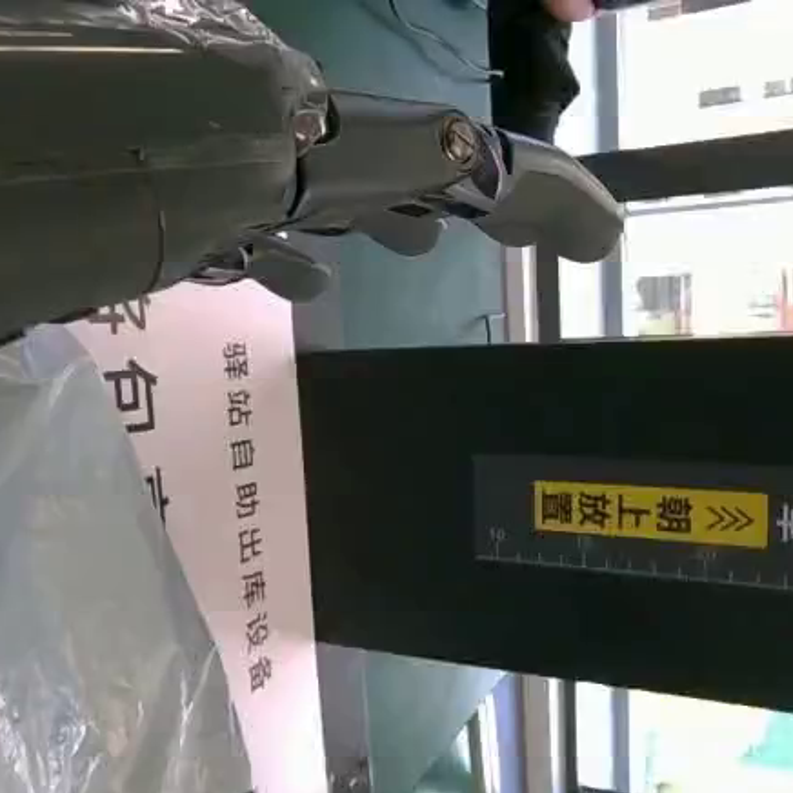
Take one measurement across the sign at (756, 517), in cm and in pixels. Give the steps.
Actual span ≈ 4.4 cm
Endpoints: (752, 586), (759, 468)
Apparent span = √((759 - 752)² + (586 - 468)²) = 118 px
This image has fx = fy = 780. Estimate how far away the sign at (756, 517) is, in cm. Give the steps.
Depth = focal length × actual span / apparent span = 780 × 4.4 / 118 = 29.1 cm
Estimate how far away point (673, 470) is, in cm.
29.4
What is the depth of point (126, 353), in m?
0.271
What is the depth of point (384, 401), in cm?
34.8
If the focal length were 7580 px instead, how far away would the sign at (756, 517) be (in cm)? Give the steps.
Depth = focal length × actual span / apparent span = 7580 × 4.4 / 118 = 282.6 cm
